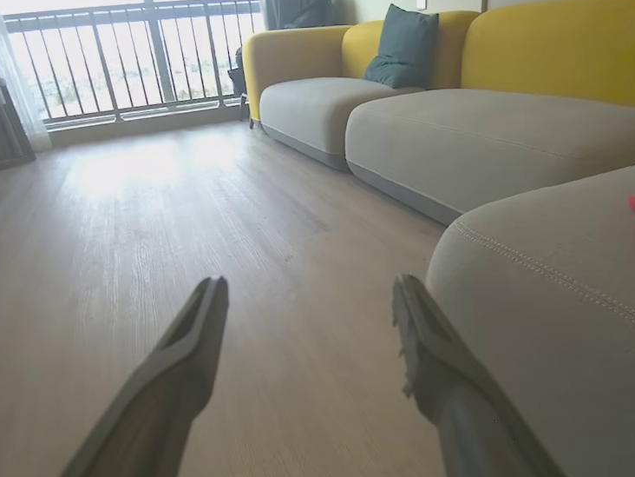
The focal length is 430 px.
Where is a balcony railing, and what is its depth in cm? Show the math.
Position in the image: (122, 61)
Opposite edges: (132, 4), (142, 115)
Size in the image = √((142 - 132)² + (115 - 4)²) = 111 px
Physical size ≈ 79.6 cm
Distance = focal length × physical size / size in the image = 430 × 79.6 / 111 = 308.4 cm
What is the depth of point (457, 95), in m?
1.516
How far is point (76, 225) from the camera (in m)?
1.619
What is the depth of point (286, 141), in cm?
233.6
